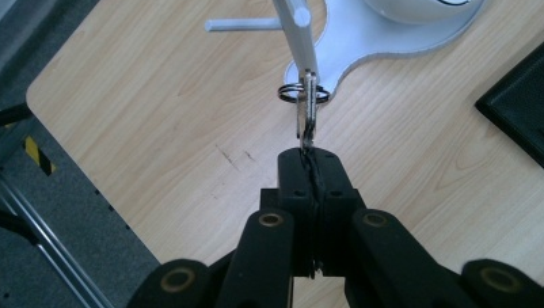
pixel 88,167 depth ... 38.2 centimetres
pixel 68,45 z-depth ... 40.3 centimetres
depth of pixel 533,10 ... 29.2 centimetres
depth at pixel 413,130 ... 30.5 centimetres
